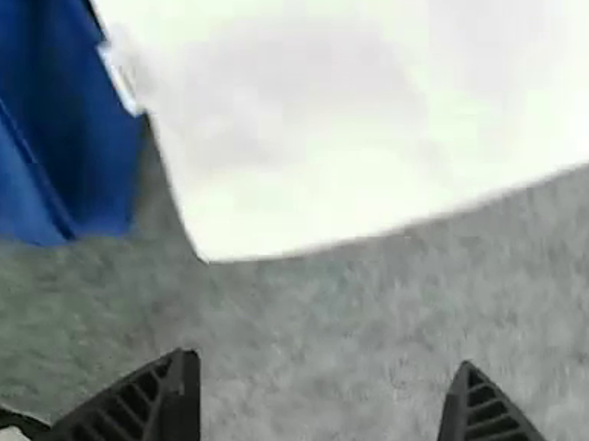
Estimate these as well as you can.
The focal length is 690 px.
- Which sits closer to the camera, pixel [170, 186] or pixel [283, 46], in this frame?
= pixel [283, 46]
- is the camera less than 29 centimetres away from pixel [357, 51]
= Yes
- What's the straight distance from pixel [360, 96] over to pixel [357, 51]? (in centimeters)
= 1.0
- Work out how far pixel [301, 141] is from the camera's viewpoint. (in centimeters)
= 16.3
- Pixel [360, 96] is how far from the camera? (in centimeters)
= 15.9
